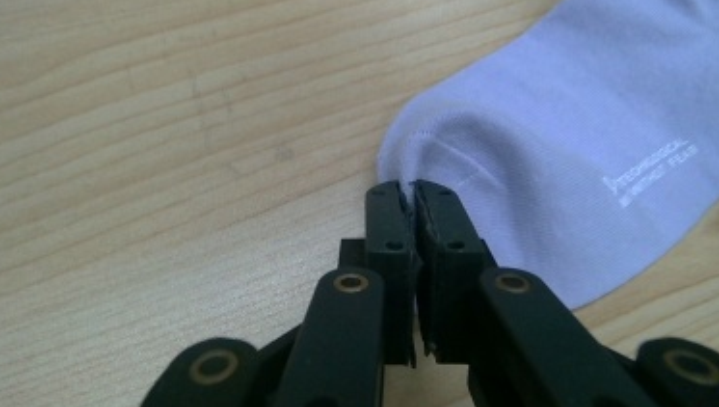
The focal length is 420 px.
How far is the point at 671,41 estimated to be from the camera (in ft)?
0.433

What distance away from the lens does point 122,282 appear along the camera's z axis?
0.111 metres

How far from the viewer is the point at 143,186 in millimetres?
121

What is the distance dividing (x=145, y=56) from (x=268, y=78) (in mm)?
42

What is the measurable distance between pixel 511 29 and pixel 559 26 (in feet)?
0.055

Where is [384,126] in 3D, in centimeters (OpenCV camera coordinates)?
(0.8, -2.4, 13.2)

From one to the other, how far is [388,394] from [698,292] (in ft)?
0.304

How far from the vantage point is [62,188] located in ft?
0.393

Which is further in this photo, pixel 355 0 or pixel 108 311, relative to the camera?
pixel 355 0

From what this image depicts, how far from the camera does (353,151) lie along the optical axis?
128 mm

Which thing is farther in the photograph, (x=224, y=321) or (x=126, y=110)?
(x=126, y=110)

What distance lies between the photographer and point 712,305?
0.116 meters

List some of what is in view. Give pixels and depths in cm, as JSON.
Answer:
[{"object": "sock", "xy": [631, 107], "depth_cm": 12.5}]

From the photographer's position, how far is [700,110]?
123 millimetres

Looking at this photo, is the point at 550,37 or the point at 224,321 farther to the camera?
the point at 550,37

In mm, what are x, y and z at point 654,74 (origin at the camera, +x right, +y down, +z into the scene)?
(93, -41, 128)

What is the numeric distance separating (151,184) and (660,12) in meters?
0.172

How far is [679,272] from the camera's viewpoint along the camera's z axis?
0.390ft
